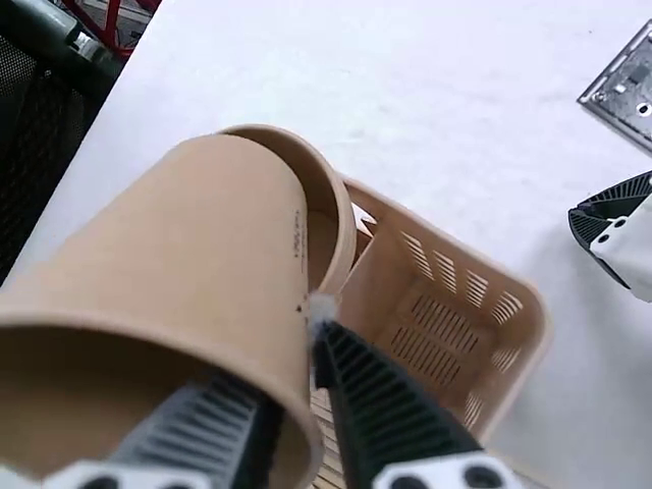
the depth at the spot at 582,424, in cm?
Roughly 26.9 centimeters from the viewpoint.
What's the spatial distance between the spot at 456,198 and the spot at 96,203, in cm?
Looks like 32.2 centimeters.
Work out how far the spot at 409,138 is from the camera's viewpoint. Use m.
I'd estimate 0.345 meters.
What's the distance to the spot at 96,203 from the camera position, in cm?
I'd say 42.7 centimeters.
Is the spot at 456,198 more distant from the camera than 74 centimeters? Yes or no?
no
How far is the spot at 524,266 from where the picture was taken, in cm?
About 30.0 centimeters.
